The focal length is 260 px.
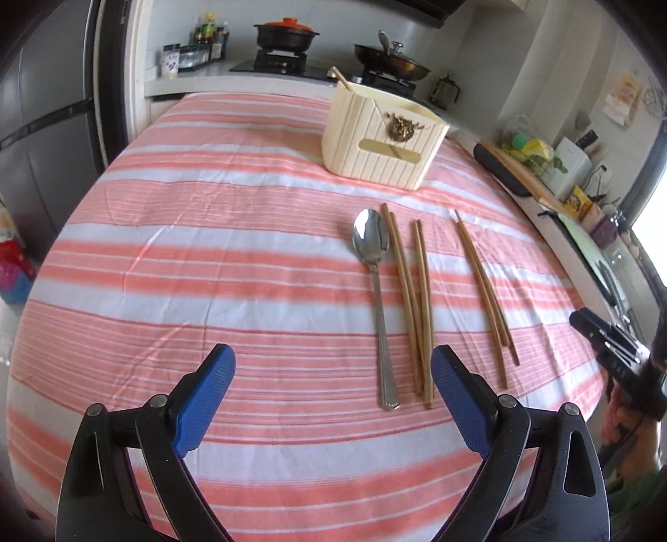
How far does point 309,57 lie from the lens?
89.3 cm

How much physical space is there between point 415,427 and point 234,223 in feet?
0.81

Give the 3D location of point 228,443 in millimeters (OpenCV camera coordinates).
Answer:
(-64, 105, 127)

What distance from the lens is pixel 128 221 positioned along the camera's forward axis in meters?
0.21

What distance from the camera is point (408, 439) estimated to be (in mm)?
155

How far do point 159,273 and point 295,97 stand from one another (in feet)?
2.09

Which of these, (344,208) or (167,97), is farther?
(167,97)

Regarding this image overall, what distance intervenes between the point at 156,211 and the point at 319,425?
0.26 m

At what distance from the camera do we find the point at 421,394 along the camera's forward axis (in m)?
0.18

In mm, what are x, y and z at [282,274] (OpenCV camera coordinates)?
(-43, -2, 223)

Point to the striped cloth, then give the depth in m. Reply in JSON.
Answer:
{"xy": [208, 258], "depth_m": 0.212}

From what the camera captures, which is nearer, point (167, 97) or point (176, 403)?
point (176, 403)

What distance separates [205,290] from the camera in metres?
0.19

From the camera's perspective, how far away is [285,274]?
0.734 ft

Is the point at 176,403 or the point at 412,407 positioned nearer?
the point at 176,403

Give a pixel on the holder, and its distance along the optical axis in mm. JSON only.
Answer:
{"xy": [379, 144], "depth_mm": 319}

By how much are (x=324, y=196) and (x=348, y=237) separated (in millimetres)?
74

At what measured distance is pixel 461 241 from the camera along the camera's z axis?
336mm

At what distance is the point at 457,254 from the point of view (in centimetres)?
31.3

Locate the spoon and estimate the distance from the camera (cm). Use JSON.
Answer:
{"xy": [377, 292], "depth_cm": 23.8}
